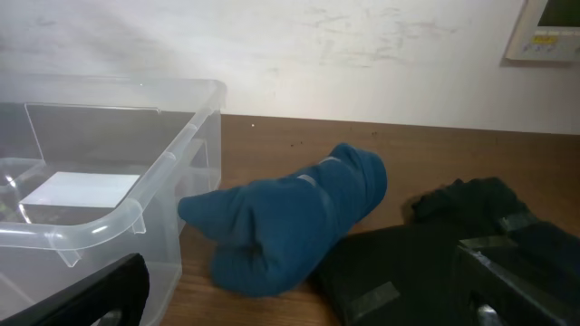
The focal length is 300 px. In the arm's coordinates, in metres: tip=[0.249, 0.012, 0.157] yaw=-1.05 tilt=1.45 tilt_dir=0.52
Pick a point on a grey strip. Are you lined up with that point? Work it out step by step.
Grey strip: at (383, 293)
Going straight down, the gripper lands: below the picture
Error right in the picture ≈ 0.072 m
Error up in the picture ≈ 0.072 m
Picture right, in the arm's axes = (cos(yaw), sin(yaw)) = (cos(-1.05), sin(-1.05)) = (0.498, -0.867)
Picture up, in the arm's axes = (-sin(yaw), cos(yaw)) = (0.867, 0.498)
Move = error right · picture right + error up · picture up = 0.072 · (0.498, -0.867) + 0.072 · (0.867, 0.498) = (0.098, -0.027) m
Goal = tip + move = (0.249, 0.012) + (0.098, -0.027) = (0.347, -0.015) m
Distance to move = √(0.098² + (-0.027)²) = 0.102 m
Lined up (within 0.02 m)? 0.102 ≥ 0.02, so no
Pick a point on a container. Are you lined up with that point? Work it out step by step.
Container: at (111, 139)
Going straight down, the gripper lands: below the picture
Error right in the picture ≈ -0.258 m
Error up in the picture ≈ 0.316 m
Picture right, in the arm's axes = (cos(yaw), sin(yaw)) = (cos(-1.05), sin(-1.05)) = (0.498, -0.867)
Picture up, in the arm's axes = (-sin(yaw), cos(yaw)) = (0.867, 0.498)
Move = error right · picture right + error up · picture up = -0.258 · (0.498, -0.867) + 0.316 · (0.867, 0.498) = (0.145, 0.381) m
Goal = tip + move = (0.249, 0.012) + (0.145, 0.381) = (0.394, 0.393) m
Distance to move = √(0.145² + 0.381²) = 0.408 m
Lined up (within 0.02 m)? 0.408 ≥ 0.02, so no
